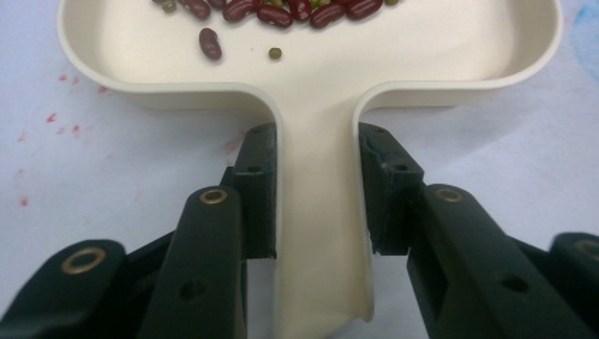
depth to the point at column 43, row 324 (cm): 4
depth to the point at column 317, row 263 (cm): 10
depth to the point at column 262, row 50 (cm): 11
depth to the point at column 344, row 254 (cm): 10
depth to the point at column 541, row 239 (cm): 12
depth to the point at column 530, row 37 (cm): 10
